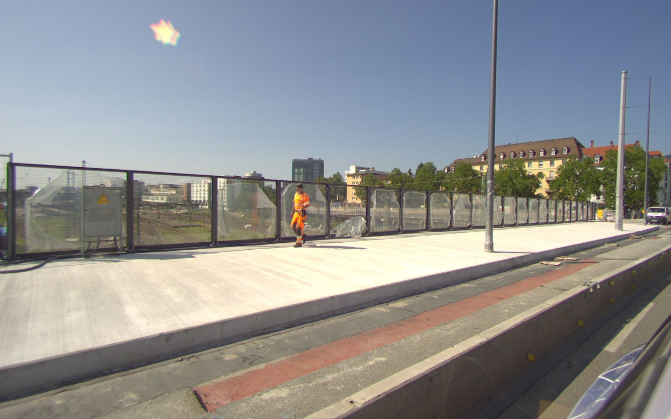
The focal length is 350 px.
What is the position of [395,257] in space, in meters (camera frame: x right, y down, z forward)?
(1.58, 1.22, 8.48)

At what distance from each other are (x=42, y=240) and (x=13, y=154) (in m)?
1.69

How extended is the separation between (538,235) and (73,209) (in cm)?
1689

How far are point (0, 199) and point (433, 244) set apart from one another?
10.6m

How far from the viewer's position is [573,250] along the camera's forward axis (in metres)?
12.6

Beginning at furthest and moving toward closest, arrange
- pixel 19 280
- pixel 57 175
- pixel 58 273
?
pixel 57 175, pixel 58 273, pixel 19 280

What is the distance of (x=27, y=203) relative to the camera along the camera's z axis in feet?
22.4

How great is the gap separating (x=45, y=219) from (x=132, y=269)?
258 cm

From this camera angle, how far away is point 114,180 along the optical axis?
7.83 m

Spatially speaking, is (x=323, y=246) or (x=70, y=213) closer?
(x=70, y=213)

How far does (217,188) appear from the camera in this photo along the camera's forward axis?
30.4 ft

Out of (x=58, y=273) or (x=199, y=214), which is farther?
(x=199, y=214)

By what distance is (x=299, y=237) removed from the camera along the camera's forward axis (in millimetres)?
9558

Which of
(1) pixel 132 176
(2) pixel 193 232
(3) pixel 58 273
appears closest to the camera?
(3) pixel 58 273

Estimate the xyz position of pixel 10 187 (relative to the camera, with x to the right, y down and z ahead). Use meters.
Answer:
(-6.01, -0.33, 6.50)

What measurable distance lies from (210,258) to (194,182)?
245 cm

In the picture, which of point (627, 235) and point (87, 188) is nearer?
point (87, 188)

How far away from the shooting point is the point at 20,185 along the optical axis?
6.78 m

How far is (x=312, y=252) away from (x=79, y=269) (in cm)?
473

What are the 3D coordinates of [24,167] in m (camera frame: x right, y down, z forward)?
(-6.01, -0.72, 6.79)

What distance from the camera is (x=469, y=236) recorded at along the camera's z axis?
13.9 metres

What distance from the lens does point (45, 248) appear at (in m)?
7.03

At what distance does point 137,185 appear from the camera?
806cm
